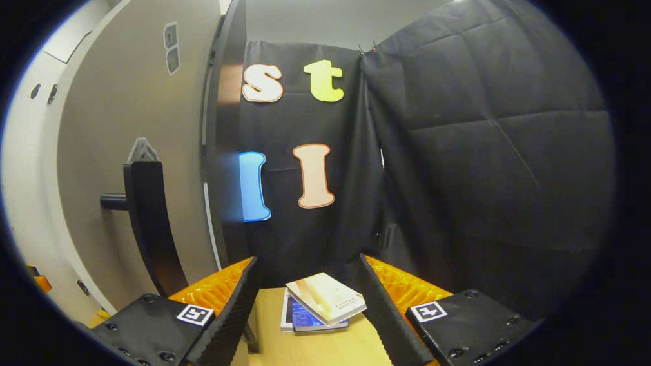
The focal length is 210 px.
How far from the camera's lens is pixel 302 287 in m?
0.618

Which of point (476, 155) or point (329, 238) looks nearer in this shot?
point (476, 155)

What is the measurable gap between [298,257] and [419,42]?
1174 mm

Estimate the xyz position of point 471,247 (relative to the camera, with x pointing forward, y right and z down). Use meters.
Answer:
(0.503, 0.472, 0.237)

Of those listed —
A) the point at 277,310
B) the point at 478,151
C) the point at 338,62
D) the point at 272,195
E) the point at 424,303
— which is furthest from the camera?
the point at 338,62

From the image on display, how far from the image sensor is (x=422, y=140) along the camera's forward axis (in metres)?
0.680

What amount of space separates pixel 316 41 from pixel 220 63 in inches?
39.30

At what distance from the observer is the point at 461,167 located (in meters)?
0.540

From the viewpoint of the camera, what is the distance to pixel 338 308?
0.511 meters

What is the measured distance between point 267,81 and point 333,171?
55.8 centimetres

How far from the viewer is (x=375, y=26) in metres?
0.954

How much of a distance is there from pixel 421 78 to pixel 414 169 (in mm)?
412

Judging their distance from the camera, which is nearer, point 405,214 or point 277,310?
point 277,310

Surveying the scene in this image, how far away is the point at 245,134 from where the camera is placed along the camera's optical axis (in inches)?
29.07

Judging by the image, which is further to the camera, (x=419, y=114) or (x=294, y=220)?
(x=294, y=220)

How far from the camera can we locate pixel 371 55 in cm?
92.3

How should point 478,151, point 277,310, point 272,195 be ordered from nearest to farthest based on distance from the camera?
1. point 478,151
2. point 277,310
3. point 272,195

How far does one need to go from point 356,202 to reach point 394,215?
0.635 ft

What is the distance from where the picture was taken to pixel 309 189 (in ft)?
2.803

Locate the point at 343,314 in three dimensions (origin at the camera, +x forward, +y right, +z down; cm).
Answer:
(48.3, 6.2, 43.3)

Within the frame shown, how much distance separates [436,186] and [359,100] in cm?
64.3

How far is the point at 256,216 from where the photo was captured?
70.7 cm

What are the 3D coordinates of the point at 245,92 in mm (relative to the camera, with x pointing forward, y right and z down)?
(734, -329, -430)
